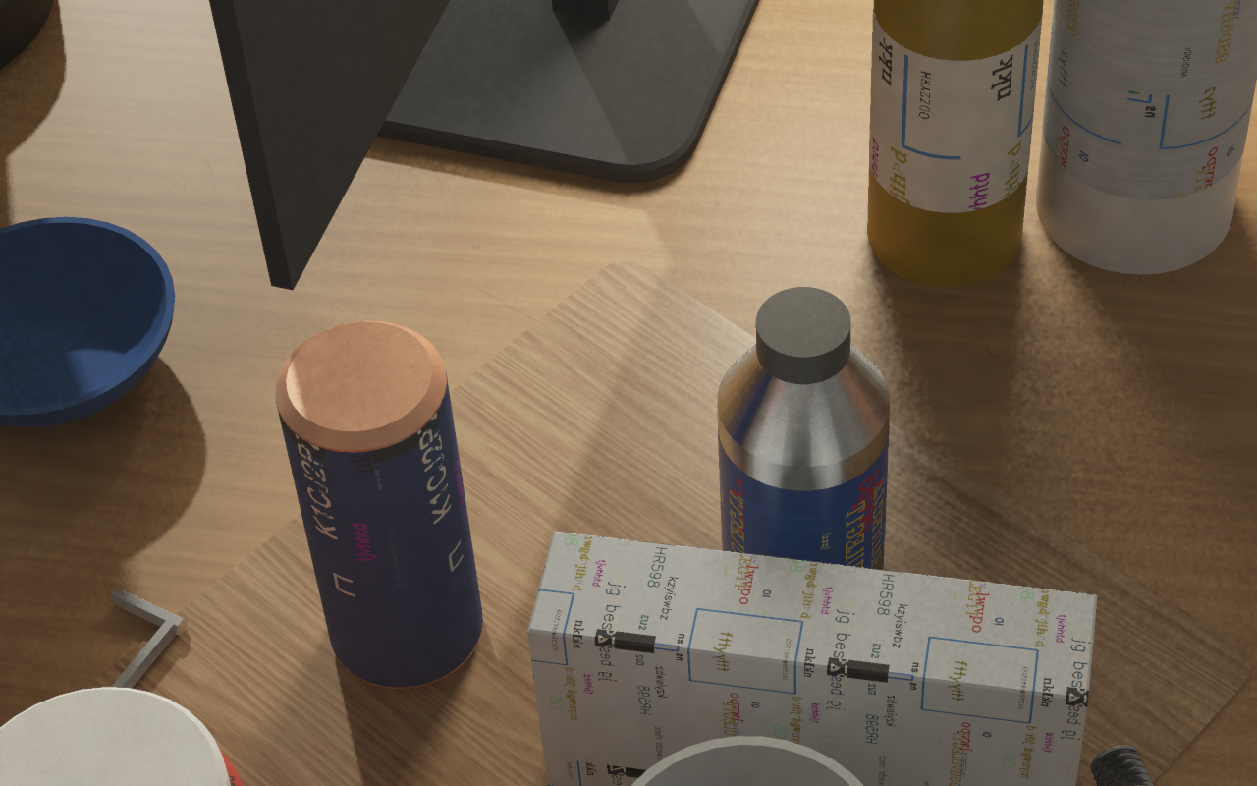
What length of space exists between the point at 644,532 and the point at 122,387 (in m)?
0.198

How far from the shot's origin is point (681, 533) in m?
0.943

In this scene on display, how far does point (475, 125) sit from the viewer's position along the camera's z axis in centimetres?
107.2

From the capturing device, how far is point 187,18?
1140mm

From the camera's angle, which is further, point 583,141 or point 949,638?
point 583,141

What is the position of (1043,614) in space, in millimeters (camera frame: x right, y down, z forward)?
(125, 67, 801)

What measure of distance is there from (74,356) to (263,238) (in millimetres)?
158

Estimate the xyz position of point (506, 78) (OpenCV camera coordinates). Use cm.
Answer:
(-5.0, -12.9, 109.0)

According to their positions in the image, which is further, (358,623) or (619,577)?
(358,623)

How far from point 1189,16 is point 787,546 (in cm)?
23.2

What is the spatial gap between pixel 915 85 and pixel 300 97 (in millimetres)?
222

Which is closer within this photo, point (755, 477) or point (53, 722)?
point (53, 722)

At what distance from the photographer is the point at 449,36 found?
43.64 inches

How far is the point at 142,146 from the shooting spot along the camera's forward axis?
1.088m

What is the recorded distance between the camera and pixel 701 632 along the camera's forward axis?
0.803 meters

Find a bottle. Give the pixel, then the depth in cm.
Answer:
[804,438], 84.6 cm

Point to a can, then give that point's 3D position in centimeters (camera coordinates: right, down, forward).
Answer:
(382,501), at (-7.6, 3.4, 82.4)

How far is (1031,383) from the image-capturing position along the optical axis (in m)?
0.982

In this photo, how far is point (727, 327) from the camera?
100.6cm
